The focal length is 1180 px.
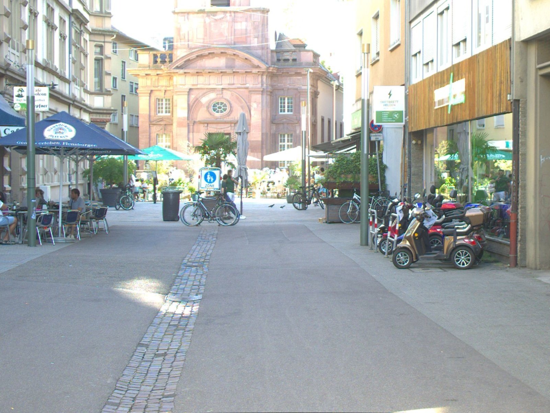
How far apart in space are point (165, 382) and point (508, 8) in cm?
1317

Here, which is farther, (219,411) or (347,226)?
(347,226)

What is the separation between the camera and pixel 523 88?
19.4 m

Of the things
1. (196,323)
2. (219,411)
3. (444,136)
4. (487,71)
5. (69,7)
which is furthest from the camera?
(69,7)

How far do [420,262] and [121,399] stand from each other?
11.8 m

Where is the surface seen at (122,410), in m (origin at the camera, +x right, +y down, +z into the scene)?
(-1.06, 1.41, 8.23)

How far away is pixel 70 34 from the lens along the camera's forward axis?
152 feet

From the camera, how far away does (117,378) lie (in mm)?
9391

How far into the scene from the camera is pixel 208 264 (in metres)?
21.4

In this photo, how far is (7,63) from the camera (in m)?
32.6

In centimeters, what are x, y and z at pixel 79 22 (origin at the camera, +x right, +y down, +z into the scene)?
(-810, -756, 4896)

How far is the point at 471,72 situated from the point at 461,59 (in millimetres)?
1468

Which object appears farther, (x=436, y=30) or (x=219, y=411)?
(x=436, y=30)

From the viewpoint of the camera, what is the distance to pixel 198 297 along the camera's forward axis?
1659 cm

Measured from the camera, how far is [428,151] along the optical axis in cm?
3099

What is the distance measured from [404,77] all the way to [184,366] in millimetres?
25338

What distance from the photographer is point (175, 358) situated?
10748 millimetres

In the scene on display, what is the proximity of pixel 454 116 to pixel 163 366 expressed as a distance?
16442 mm

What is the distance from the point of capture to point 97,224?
32688 millimetres

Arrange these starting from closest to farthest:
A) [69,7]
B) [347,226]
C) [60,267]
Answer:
[60,267]
[347,226]
[69,7]

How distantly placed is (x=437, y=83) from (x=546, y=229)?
981 centimetres

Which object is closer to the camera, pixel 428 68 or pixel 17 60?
pixel 428 68

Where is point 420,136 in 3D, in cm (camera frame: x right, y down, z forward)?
(384, -183, 3111)
